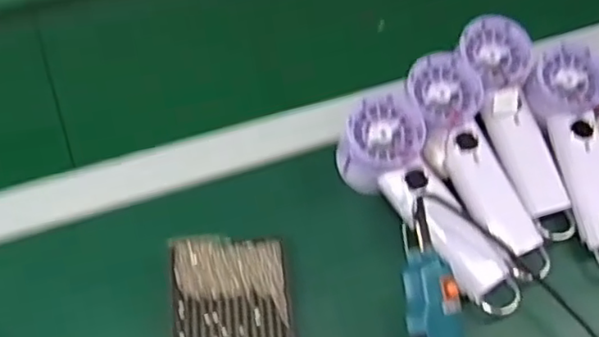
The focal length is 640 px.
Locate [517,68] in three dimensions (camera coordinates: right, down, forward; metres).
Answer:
(0.188, -0.086, 0.543)

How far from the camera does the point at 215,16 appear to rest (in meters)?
0.71

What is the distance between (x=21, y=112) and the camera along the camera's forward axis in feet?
2.23

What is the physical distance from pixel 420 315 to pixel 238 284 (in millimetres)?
147

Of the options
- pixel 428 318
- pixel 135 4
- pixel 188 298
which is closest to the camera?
pixel 428 318

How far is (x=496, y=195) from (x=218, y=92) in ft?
1.13

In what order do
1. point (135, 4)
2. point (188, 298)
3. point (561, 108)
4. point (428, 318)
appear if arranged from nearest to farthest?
point (428, 318) → point (188, 298) → point (561, 108) → point (135, 4)

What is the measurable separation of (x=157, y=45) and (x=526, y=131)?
402 mm

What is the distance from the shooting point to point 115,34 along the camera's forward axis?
2.305 feet

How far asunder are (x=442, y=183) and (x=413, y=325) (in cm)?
14.5

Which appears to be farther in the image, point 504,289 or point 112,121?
point 112,121

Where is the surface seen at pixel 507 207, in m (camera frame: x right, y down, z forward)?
(0.168, 0.032, 0.504)

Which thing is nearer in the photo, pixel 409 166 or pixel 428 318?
pixel 428 318

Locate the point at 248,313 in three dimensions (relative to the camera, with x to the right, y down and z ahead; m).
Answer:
(-0.037, 0.107, 0.473)

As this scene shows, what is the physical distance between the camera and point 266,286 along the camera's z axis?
18.97 inches

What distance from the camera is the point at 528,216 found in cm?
50.0

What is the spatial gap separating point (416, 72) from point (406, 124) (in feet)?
0.17

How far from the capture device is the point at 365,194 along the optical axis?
0.53 metres

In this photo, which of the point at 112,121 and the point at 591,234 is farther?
the point at 112,121

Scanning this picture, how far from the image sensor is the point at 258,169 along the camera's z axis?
546 millimetres

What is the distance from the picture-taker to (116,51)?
0.71 m

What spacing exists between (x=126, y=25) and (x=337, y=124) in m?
0.30

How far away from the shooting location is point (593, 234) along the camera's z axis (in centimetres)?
49.7
